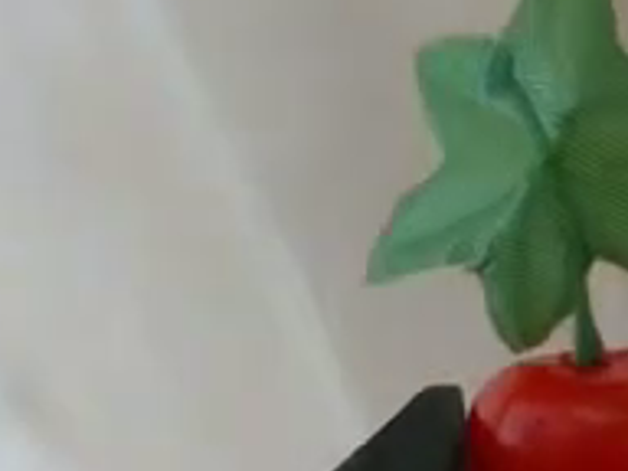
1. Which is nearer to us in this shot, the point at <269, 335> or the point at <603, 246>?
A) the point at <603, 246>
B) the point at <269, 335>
A
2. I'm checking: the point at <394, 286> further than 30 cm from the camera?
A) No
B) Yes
A
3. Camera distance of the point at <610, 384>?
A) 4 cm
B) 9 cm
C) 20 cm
B
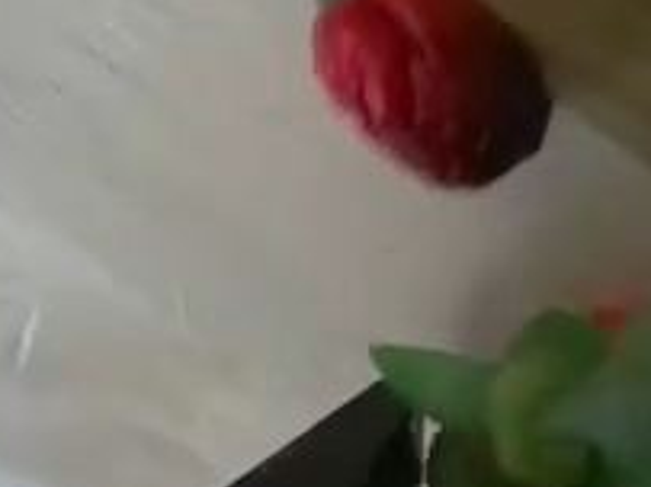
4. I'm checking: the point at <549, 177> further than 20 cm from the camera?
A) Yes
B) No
B
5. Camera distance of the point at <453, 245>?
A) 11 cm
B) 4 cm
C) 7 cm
A
